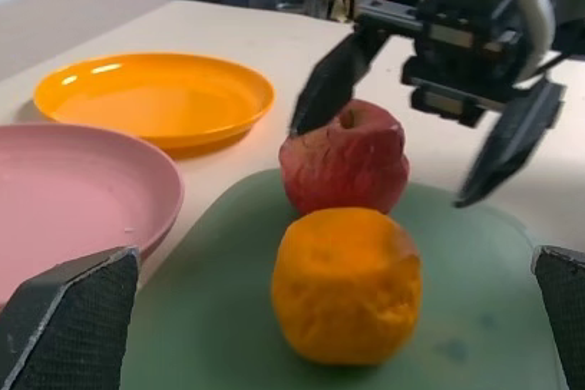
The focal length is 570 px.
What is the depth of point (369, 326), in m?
0.224
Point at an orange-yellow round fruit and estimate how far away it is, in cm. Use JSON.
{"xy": [347, 276], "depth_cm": 22.1}
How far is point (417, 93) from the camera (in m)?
0.302
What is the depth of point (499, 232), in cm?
35.2
